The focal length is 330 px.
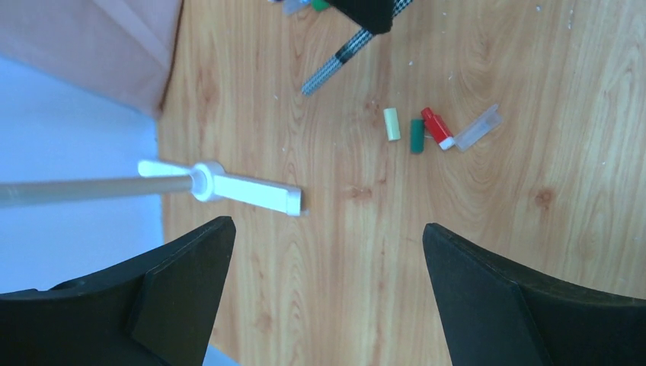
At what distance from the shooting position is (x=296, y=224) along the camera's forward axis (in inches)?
16.44

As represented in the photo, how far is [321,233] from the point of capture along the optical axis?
15.58 inches

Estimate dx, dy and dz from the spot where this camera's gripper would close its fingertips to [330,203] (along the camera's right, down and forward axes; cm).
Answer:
(0.3, 0.1, 23.3)

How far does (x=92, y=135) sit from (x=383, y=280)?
1.671 feet

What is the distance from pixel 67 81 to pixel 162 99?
13.0 centimetres

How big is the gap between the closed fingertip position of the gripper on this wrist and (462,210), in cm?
19.1

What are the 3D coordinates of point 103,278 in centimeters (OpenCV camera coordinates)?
(-5.5, 2.2, 7.9)

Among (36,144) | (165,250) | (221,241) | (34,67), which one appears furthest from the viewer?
(36,144)

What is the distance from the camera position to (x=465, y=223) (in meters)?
0.296

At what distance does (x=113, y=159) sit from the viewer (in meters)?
0.557

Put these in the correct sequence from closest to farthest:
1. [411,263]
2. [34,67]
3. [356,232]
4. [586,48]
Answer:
[586,48], [411,263], [356,232], [34,67]

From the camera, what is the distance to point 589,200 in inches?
9.50

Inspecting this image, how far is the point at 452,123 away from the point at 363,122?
9.0 centimetres

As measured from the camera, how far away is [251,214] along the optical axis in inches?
18.31

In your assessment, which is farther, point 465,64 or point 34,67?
point 34,67

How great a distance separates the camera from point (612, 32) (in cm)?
22.1

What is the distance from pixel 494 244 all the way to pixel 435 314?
0.313ft

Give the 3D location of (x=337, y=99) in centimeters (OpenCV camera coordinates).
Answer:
(0.9, -9.4, 35.6)

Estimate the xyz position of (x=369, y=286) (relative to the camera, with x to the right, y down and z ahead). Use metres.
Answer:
(0.046, 0.111, 0.367)

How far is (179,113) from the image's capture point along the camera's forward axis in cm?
53.5

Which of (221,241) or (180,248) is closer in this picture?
(180,248)

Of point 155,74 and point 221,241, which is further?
point 155,74

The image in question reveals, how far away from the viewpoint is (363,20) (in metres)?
0.187

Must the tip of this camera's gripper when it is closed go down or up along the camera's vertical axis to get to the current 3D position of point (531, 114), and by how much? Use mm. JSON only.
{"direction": "up", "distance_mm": 74}

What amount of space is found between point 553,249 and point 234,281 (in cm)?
42.5

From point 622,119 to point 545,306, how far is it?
9.30 inches

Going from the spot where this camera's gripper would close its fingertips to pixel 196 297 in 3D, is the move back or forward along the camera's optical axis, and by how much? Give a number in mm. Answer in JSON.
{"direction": "back", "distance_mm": 40}
